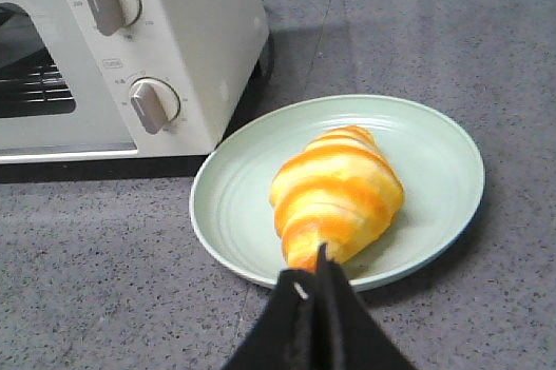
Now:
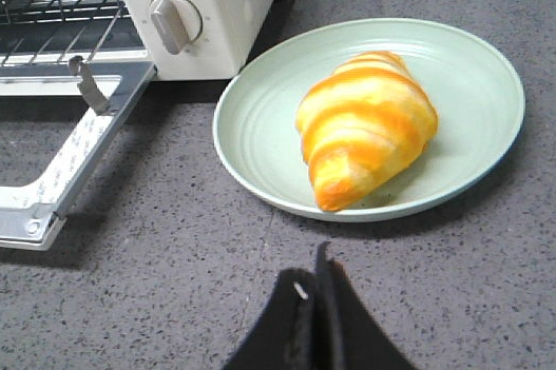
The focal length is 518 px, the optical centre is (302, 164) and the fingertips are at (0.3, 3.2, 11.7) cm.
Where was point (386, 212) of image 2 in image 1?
[357, 284]
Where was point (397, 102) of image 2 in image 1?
[364, 177]
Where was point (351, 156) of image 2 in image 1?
[322, 231]
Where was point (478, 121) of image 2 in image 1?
[443, 191]
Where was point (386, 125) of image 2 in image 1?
[354, 200]
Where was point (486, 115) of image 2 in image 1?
[451, 185]
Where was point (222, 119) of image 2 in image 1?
[198, 194]
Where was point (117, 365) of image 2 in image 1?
out of view
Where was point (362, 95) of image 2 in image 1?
[331, 171]
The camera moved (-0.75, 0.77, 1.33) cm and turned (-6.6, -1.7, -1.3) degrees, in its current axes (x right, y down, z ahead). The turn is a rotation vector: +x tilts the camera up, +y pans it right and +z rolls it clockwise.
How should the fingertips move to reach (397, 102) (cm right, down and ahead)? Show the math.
In image 1: (364, 177)
Lens distortion: small
With the camera's turn undone = (364, 177) rotated by (6.6, 1.7, 1.3) degrees = (380, 119)
Disparity in x = 380 − 397 = -17 px
Pixels from centre = 380 − 302 = 78 px
Depth = (focal length × move right − pixels from centre × move ahead) ÷ disparity = (518 × (-0.75) − 78 × 1.33) ÷ (-17) = (-388.5 − 103.74) ÷ (-17) = -492.24 ÷ (-17) = 29.0 cm
Right of the camera = (x − centre x) × depth ÷ focal length = (397 − 302) × 29.0 ÷ 518 = 5.3 cm
Down from the camera = (y − centre y) × depth ÷ focal length = (102 − 164) × 29.0 ÷ 518 = -3.5 cm
From the fingertips = (right, down, depth) − fingertips = (5.3, -3.5, 29.0) − (0.3, 3.2, 11.7) = (5.0, -6.7, 17.3) cm
Between the fingers? no
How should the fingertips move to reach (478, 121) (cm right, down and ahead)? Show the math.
In image 1: (443, 191)
Lens distortion: small
With the camera's turn undone = (443, 191) rotated by (6.6, 1.7, 1.3) degrees = (460, 135)
Disparity in x = 460 − 478 = -18 px
Pixels from centre = 460 − 302 = 158 px
Depth = (focal length × move right − pixels from centre × move ahead) ÷ disparity = (518 × (-0.75) − 158 × 1.33) ÷ (-18) = (-388.5 − 210.14) ÷ (-18) = -598.64 ÷ (-18) = 33.3 cm
Right of the camera = (x − centre x) × depth ÷ focal length = (478 − 302) × 33.3 ÷ 518 = 11.3 cm
Down from the camera = (y − centre y) × depth ÷ focal length = (121 − 164) × 33.3 ÷ 518 = -2.8 cm
From the fingertips = (right, down, depth) − fingertips = (11.3, -2.8, 33.3) − (0.3, 3.2, 11.7) = (11.0, -6.0, 21.6) cm
Between the fingers? no
